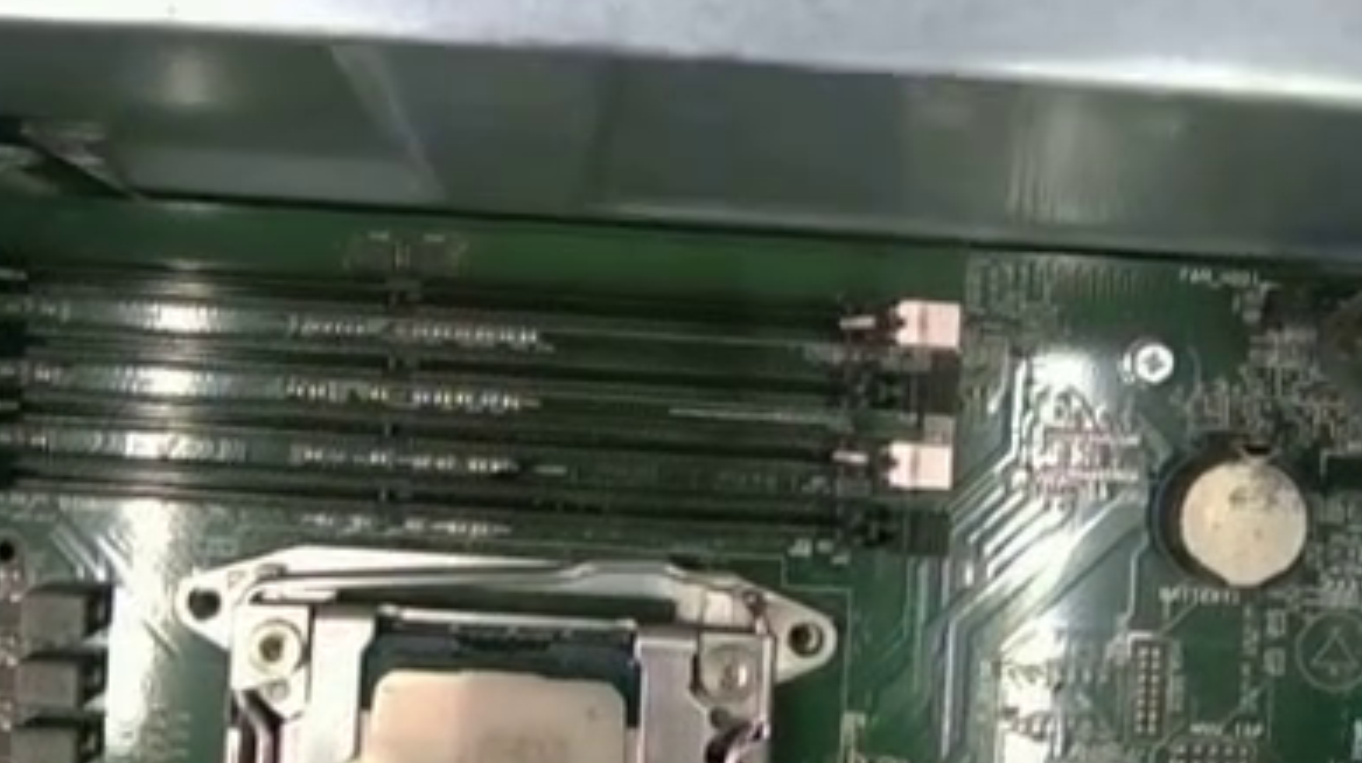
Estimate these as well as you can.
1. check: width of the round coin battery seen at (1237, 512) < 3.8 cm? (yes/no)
yes
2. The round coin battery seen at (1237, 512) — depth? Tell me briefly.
Around 21.3 cm.
